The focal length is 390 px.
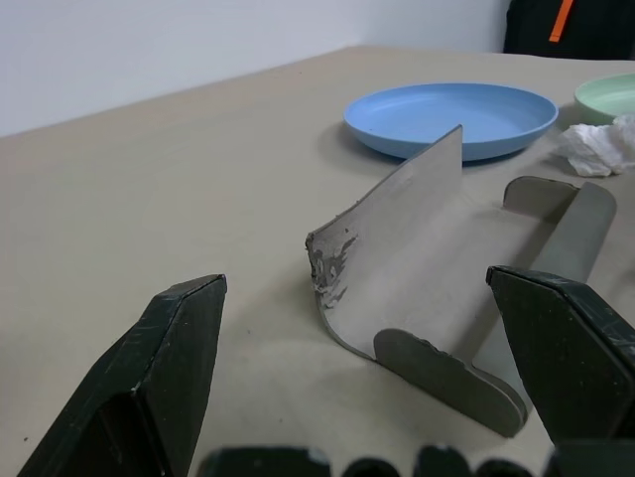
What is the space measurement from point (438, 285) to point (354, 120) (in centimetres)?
23.7

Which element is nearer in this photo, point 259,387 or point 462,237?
point 259,387

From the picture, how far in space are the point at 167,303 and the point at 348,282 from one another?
12.0cm

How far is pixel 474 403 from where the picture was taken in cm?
12.9

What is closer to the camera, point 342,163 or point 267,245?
point 267,245

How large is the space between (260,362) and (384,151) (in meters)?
0.214

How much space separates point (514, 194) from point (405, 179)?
0.081 m

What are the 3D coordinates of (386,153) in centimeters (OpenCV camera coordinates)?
(5.6, -7.2, 32.1)

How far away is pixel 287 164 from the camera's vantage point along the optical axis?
33.4 cm

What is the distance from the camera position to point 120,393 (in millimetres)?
56

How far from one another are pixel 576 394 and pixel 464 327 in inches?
3.99

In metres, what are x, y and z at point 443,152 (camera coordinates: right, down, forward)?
(0.074, -0.052, 0.229)

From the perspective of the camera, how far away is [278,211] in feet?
0.884

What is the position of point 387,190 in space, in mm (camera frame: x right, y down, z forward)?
(34, -25, 191)

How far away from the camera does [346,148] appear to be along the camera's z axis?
0.353m

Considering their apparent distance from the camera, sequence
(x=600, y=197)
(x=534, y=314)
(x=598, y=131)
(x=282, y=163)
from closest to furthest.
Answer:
(x=534, y=314), (x=600, y=197), (x=598, y=131), (x=282, y=163)

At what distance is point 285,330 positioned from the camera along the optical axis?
0.181 metres

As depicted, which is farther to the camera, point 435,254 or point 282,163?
point 282,163

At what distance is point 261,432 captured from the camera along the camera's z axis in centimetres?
14.2

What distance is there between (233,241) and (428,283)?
0.392 feet

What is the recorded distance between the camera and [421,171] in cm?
21.6

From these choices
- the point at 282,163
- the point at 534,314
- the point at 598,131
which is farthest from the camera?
the point at 282,163

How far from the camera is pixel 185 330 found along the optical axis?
2.86 inches
